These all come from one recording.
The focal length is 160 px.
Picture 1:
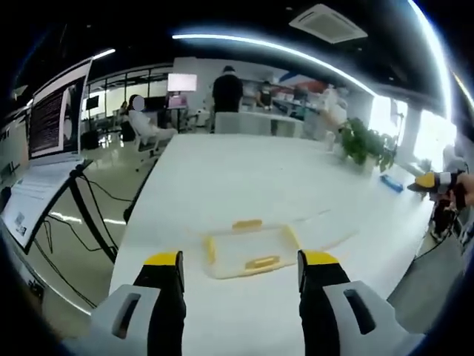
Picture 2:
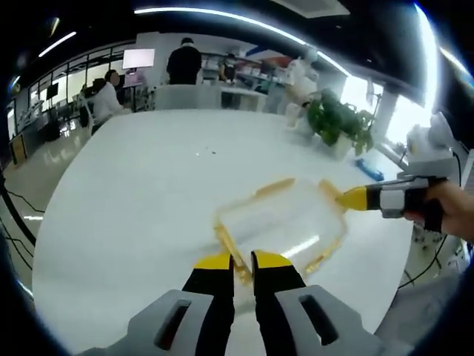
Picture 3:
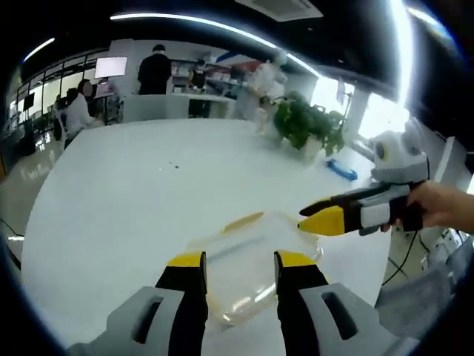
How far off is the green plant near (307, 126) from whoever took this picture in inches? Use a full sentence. The depth at the green plant near (307, 126) is 23.2 inches.
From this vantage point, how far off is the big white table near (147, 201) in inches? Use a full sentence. The big white table near (147, 201) has a depth from the camera of 11.3 inches.
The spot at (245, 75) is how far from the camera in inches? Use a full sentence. The estimated depth of the spot at (245, 75) from the camera is 152.7 inches.
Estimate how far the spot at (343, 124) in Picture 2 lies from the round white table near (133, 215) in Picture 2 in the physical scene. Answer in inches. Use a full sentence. The distance of the round white table near (133, 215) in Picture 2 from the spot at (343, 124) in Picture 2 is about 29.4 inches.
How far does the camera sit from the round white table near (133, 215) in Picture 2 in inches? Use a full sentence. The round white table near (133, 215) in Picture 2 sits 8.9 inches from the camera.
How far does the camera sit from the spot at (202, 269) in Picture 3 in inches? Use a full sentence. Measured from the camera, the spot at (202, 269) in Picture 3 is 3.3 inches away.
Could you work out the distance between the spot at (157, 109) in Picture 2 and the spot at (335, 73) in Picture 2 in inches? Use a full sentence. The distance separating the spot at (157, 109) in Picture 2 and the spot at (335, 73) in Picture 2 is roughly 211.6 inches.
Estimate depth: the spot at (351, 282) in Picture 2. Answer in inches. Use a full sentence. The distance from the camera to the spot at (351, 282) in Picture 2 is 6.9 inches.
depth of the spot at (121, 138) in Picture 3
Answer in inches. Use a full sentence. Measured from the camera, the spot at (121, 138) in Picture 3 is 20.4 inches away.
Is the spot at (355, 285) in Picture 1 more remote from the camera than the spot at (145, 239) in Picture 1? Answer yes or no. no
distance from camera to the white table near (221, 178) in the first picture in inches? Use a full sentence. The white table near (221, 178) in the first picture is at a depth of 20.6 inches.
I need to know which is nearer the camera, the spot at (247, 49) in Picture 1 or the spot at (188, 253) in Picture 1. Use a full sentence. Of the spot at (247, 49) in Picture 1 and the spot at (188, 253) in Picture 1, nearest the camera position is the spot at (188, 253) in Picture 1.
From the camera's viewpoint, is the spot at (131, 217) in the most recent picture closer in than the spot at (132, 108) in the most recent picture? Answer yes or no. yes
